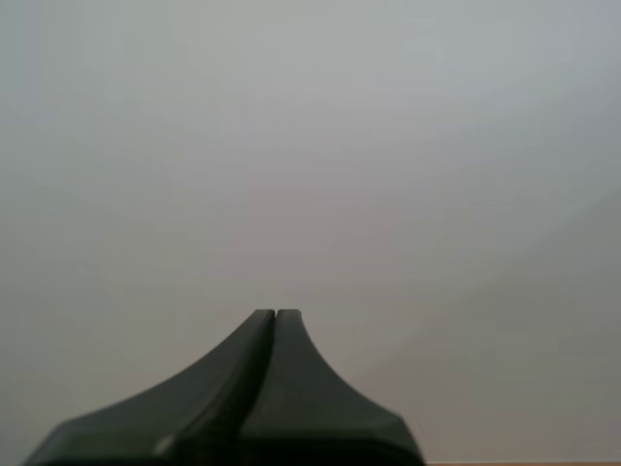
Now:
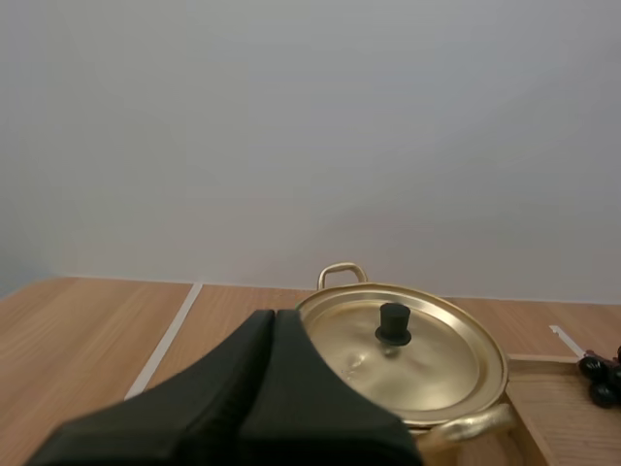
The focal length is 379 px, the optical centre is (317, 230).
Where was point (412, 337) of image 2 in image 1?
out of view
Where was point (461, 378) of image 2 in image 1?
out of view
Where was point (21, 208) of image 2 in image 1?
[47, 389]
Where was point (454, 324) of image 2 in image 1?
out of view
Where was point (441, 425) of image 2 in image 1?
out of view
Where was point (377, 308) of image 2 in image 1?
out of view
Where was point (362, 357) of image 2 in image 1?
out of view
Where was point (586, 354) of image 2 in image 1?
out of view
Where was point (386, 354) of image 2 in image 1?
out of view
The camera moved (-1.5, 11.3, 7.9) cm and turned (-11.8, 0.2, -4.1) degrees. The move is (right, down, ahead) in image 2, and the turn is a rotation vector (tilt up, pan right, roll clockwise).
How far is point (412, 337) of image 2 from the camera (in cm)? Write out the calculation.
In image 1: out of view, so can't triangulate
Depth by eye: about 29.5 cm
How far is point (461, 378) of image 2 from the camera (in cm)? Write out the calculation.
In image 1: out of view, so can't triangulate
Depth by eye: about 26.2 cm
